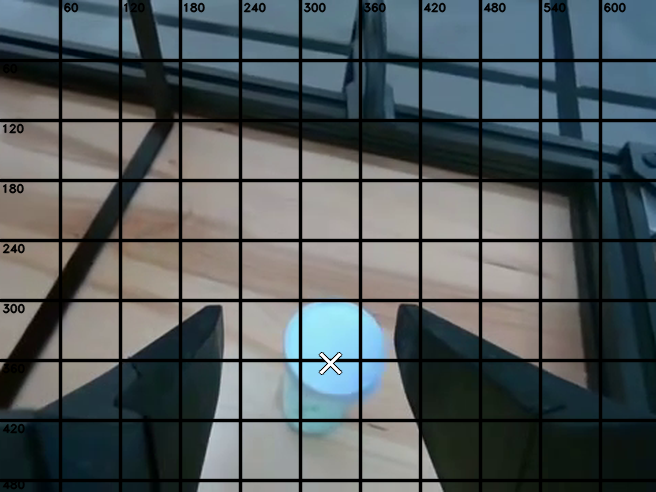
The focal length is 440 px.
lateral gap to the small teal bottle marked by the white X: 0.2 inches to the right
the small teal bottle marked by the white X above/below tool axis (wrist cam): 0.5 inches down
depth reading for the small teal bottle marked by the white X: 4.4 inches
